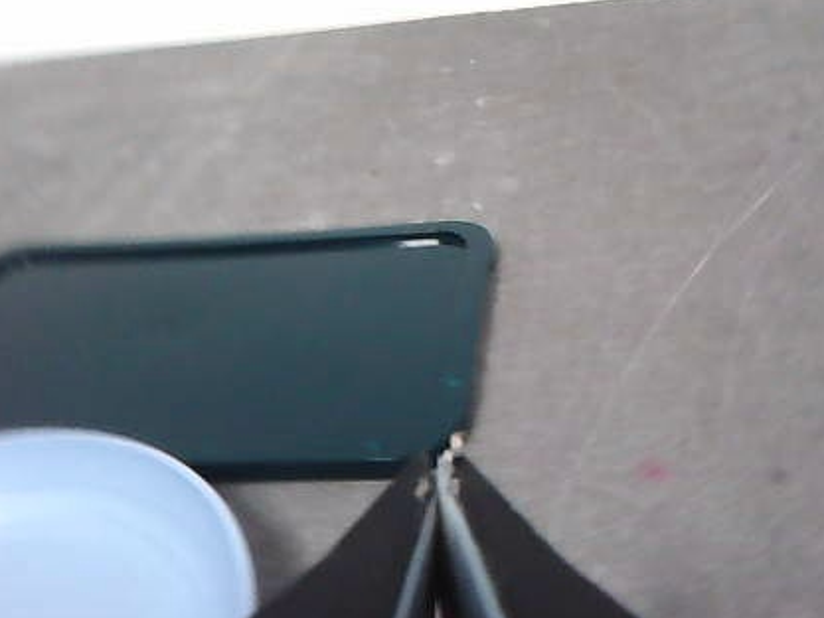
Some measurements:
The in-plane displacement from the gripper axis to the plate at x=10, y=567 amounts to 5.6 inches left and 4.5 inches down.
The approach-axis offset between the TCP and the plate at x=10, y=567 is 5.5 inches.
